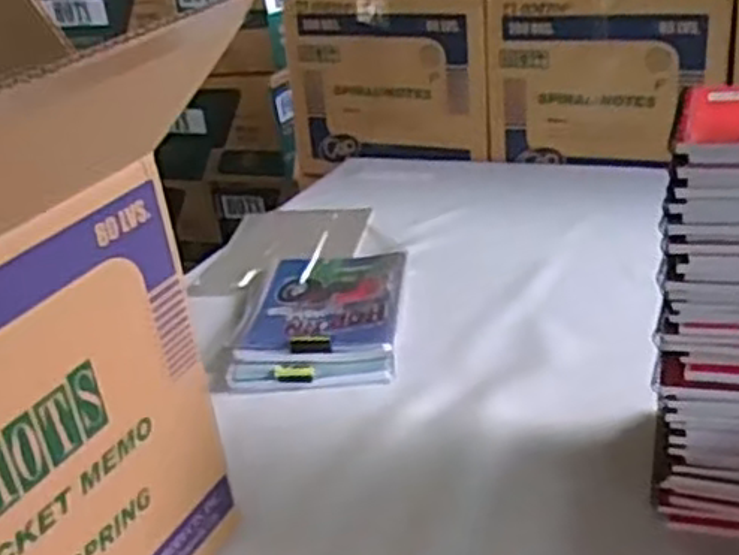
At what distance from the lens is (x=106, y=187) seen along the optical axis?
51.7cm

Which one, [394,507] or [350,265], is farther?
[350,265]

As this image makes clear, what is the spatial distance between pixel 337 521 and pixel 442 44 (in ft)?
2.964

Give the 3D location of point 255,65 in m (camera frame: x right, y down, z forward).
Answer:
(-0.328, -0.609, 2.617)

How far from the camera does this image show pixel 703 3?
1211mm

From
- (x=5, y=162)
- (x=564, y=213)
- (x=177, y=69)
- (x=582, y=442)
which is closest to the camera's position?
(x=5, y=162)

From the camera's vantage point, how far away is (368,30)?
144.5 centimetres

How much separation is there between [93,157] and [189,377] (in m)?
0.169

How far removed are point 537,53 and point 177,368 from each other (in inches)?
36.35

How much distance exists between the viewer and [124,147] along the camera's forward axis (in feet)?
1.694

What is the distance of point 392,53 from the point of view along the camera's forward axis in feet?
4.701

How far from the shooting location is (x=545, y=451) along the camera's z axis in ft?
2.400

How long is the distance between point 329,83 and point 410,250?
497mm

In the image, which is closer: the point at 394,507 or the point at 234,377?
the point at 394,507

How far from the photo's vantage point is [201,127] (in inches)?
105.83

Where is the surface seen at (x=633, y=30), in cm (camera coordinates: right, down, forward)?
(37.0, -34.6, 126.9)

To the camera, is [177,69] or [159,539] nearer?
[177,69]

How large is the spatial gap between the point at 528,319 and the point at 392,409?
215 millimetres

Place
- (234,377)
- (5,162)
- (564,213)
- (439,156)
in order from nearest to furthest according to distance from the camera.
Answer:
(5,162) → (234,377) → (564,213) → (439,156)

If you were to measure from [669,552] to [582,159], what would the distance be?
870mm

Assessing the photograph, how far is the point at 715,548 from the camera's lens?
2.009 feet

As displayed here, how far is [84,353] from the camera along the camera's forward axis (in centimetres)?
51.6

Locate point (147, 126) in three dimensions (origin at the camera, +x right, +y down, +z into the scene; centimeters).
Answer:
(-12.6, -8.6, 51.9)
